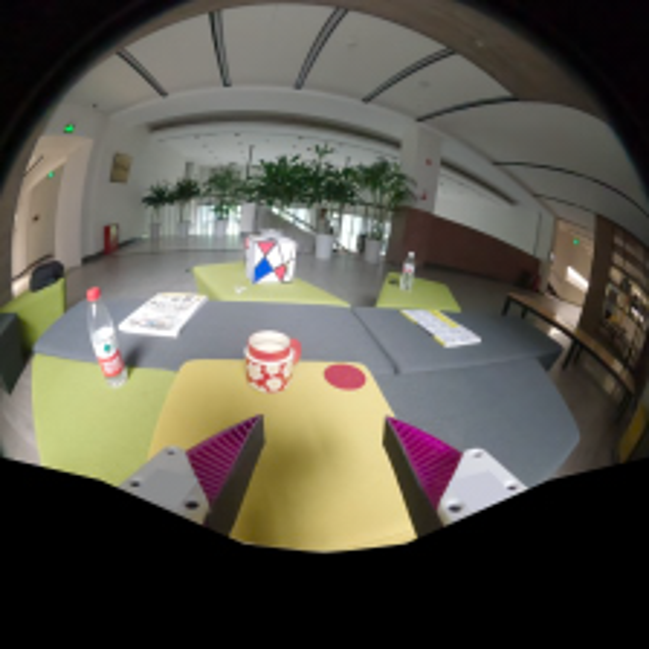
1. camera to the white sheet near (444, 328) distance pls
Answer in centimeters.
95.2 centimeters
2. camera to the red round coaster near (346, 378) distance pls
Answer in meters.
0.532 meters
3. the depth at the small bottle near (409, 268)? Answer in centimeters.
142.4 centimeters
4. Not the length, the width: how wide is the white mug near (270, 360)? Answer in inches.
3.7 inches
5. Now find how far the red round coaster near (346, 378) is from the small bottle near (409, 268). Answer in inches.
43.3 inches
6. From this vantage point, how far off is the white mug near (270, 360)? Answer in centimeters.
42.9 centimeters
